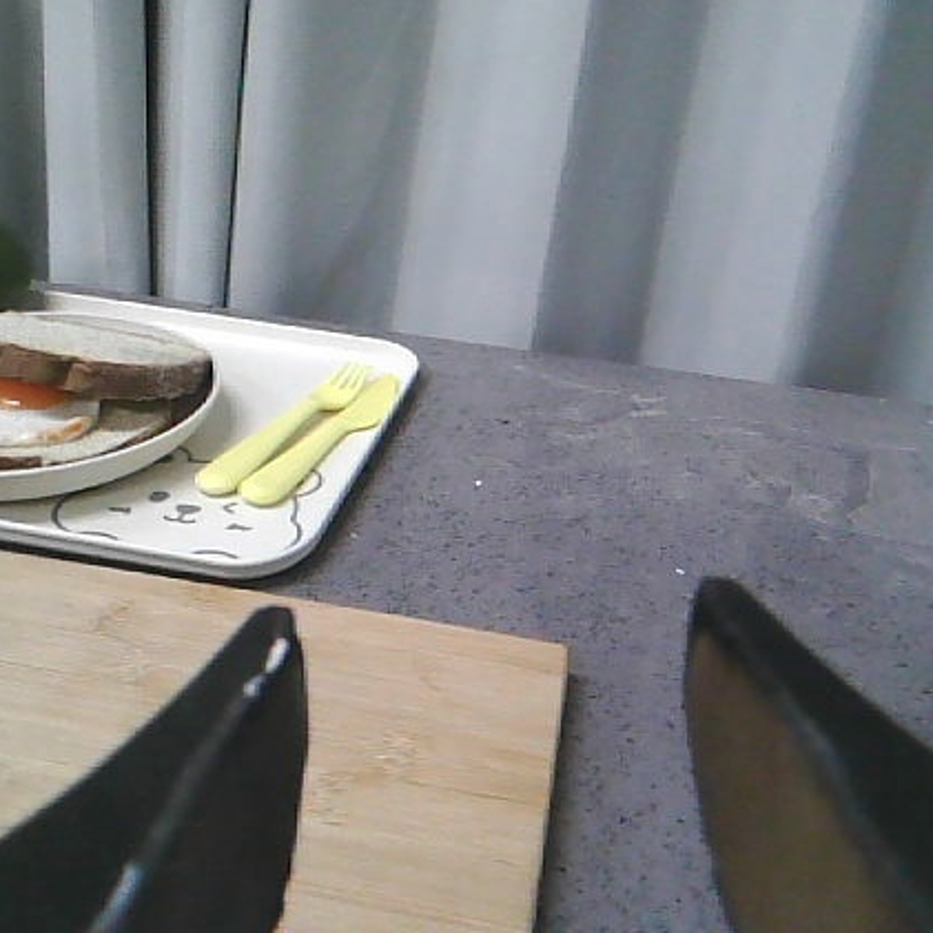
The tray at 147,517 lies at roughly 51.2 centimeters from the camera.
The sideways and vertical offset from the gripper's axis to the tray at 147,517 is 16.3 centimeters to the left and 17.1 centimeters down.
